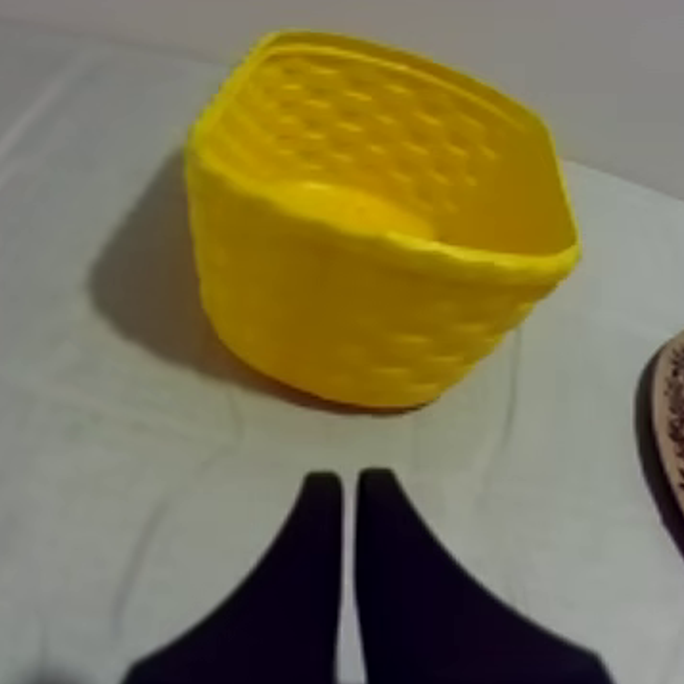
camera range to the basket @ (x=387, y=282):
0.310 metres
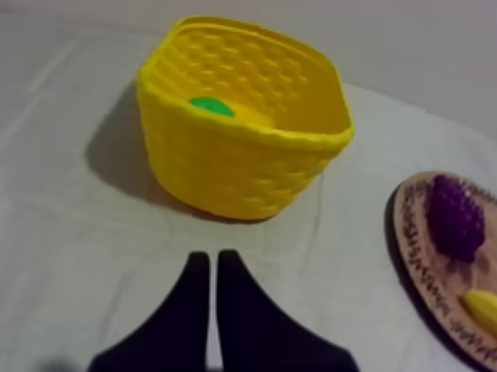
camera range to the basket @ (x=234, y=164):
0.321 metres
